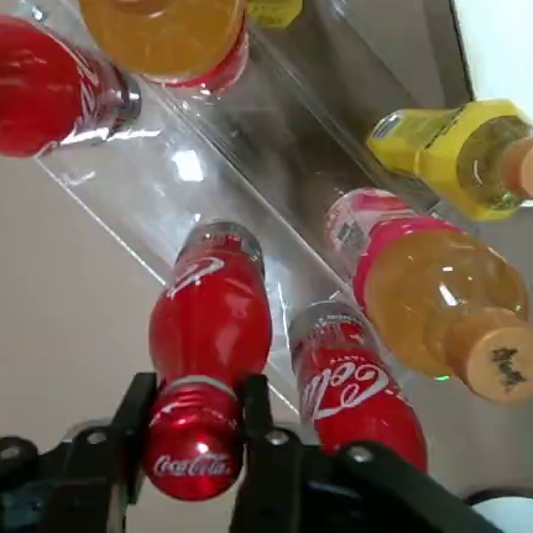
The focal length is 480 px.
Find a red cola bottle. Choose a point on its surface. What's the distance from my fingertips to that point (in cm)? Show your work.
Where the fingertips would meet: pixel (201, 398), depth ≈ 15.6 cm
Red cola bottle: pixel (213, 317), depth ≈ 17.3 cm
Forward = object depth - fingertip depth = 17.3 - 15.6 = 1.7 cm
Right of the fingertips ≈ 0.3 cm
Down from the fingertips ≈ -2.4 cm
Total distance = √(forward² + right² + down²) = √(1.7² + 0.3² + (-2.4)²) = 3.0 cm
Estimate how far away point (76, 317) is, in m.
0.483
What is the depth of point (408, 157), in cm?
31.7
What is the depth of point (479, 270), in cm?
20.4
